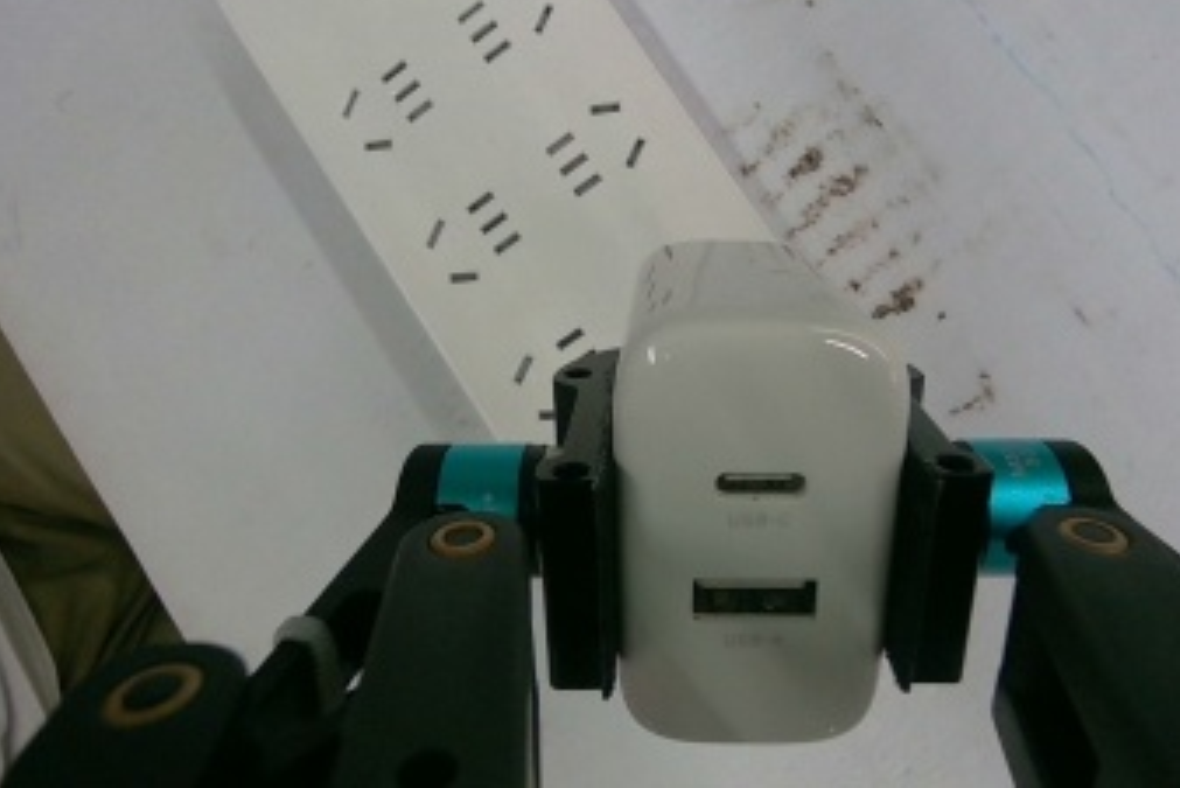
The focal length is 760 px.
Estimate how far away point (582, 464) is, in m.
0.08
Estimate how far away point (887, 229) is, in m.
0.21
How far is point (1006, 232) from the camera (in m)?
0.20
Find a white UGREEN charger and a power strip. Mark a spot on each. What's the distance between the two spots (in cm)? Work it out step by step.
White UGREEN charger: at (761, 376), depth ≈ 7.9 cm
Power strip: at (505, 138), depth ≈ 19.2 cm
Offset in the image plane ≈ 7.6 cm
Depth offset = 19.2 − 7.9 = 11.3 cm
Total distance = √(offset in the image plane² + depth offset²) = √(7.6² + 11.3²) = 13.6 cm
